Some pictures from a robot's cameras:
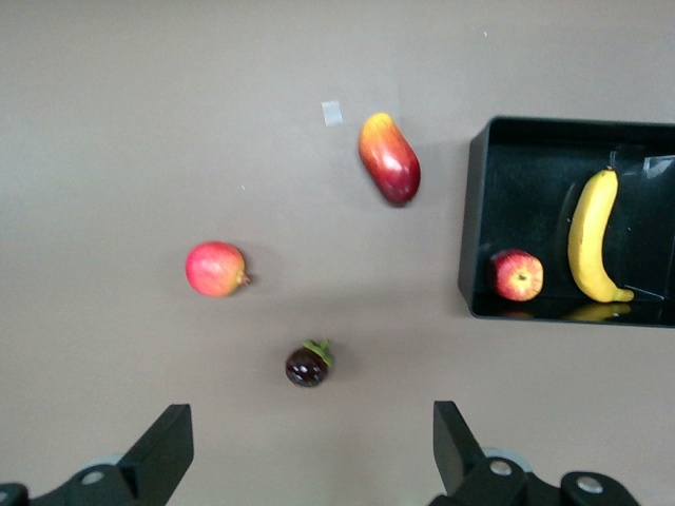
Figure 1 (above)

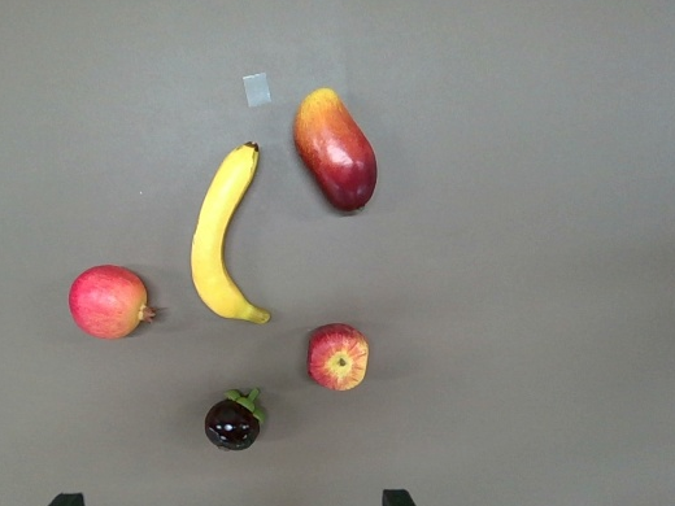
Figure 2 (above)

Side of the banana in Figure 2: left.
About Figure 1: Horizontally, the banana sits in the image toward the right.
